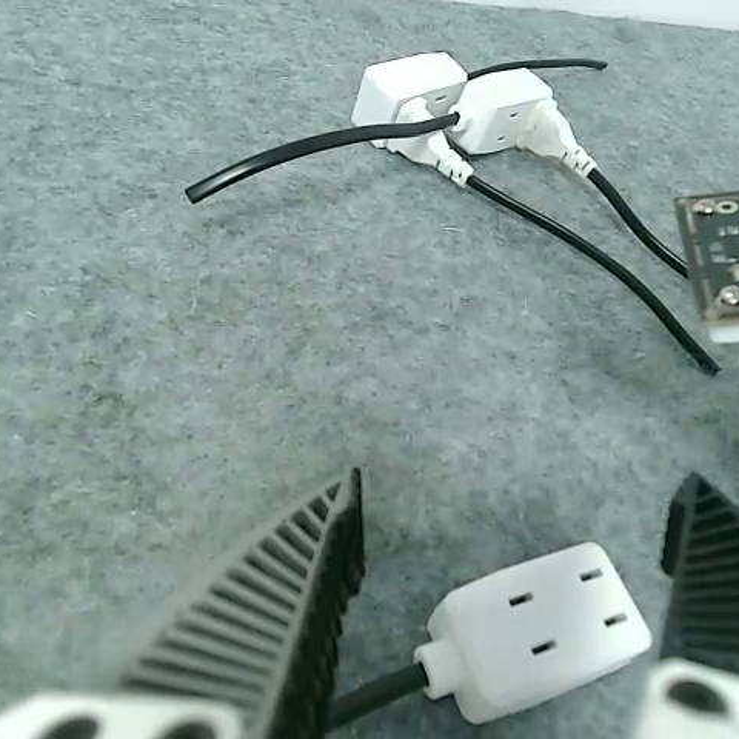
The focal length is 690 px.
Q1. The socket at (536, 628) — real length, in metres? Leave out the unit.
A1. 0.056

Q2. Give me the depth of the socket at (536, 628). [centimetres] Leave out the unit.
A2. 16.7

